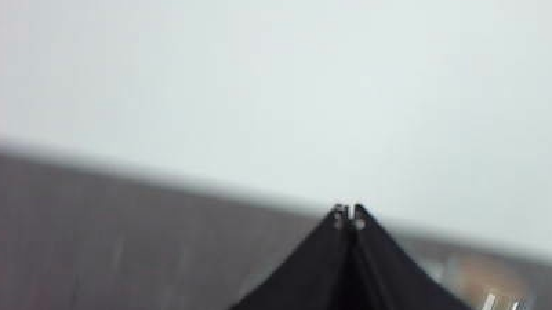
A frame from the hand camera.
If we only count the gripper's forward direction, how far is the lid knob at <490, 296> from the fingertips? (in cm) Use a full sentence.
To be level with the lid knob at <490, 296>, the gripper must still advance 15.3 cm.

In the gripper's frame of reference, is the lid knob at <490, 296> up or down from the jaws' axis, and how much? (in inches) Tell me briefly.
The gripper should go 5.4 in down.

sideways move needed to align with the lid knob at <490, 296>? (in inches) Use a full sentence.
The off-center distance of the lid knob at <490, 296> from the gripper centerline is 2.9 in to the right.

